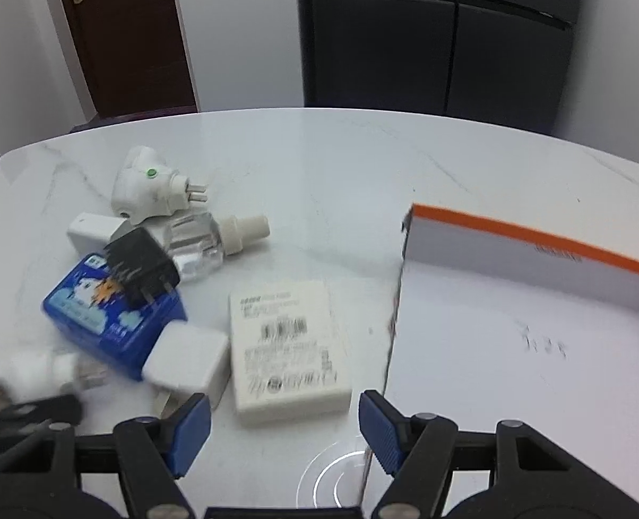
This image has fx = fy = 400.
**Question:** Which is farther away in this picture, the orange-rimmed tray at (547, 246) or the white labelled box at (287, 352)?
**Answer:** orange-rimmed tray

**Question:** Which of the spot at pixel (18, 278) and the spot at pixel (559, 59) is at the greater distance from the camera?
**Answer:** spot at pixel (559, 59)

**Question:** What's the depth to the spot at pixel (76, 60)? Give it in inches. Round it.
**Answer:** 71

**Question:** How far from the camera would you say the spot at pixel (230, 225) is? Give it in inches. Round it.
**Answer:** 11

**Question:** What distance separates the spot at pixel (390, 81) from the camera? Give it in inches. Round it.
**Answer:** 44

**Question:** How far off is the spot at pixel (572, 249) from whoever took this picture? Give it in inches. Round it.
**Answer:** 9

